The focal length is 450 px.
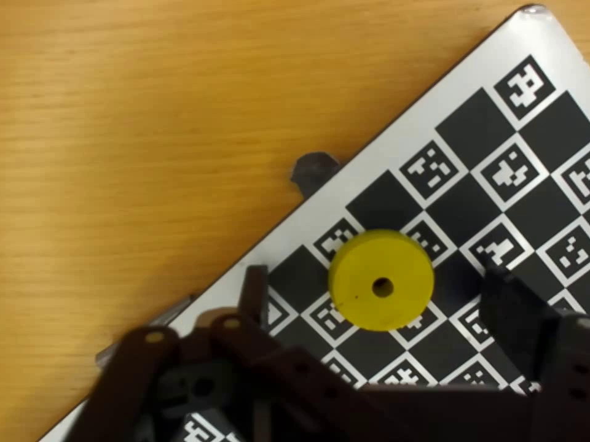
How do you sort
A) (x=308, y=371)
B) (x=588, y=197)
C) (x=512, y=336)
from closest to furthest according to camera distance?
(x=308, y=371) < (x=512, y=336) < (x=588, y=197)

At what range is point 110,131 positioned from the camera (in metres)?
0.177

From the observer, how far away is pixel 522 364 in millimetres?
134

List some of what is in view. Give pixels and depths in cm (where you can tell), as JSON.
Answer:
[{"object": "checkered board", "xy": [475, 123], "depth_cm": 15.2}, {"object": "yellow ring", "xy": [382, 264]}]

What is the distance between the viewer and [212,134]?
0.176m

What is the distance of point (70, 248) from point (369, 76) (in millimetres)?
140

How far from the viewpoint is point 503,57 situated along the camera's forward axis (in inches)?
5.78

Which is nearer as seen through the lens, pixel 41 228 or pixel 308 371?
pixel 308 371

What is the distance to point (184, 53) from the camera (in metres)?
0.170

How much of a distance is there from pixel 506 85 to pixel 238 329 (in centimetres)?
11.6

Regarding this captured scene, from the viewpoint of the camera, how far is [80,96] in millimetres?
175

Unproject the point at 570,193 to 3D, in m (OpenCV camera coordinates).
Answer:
(0.097, -0.010, 0.159)

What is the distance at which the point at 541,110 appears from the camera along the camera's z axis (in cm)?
15.2

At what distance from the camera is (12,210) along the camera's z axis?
7.29 inches

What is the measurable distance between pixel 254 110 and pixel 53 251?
0.103 meters

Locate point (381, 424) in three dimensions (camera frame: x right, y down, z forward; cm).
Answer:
(1.4, 3.4, 7.5)

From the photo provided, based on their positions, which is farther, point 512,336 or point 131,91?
point 131,91

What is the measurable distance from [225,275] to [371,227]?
5.6cm
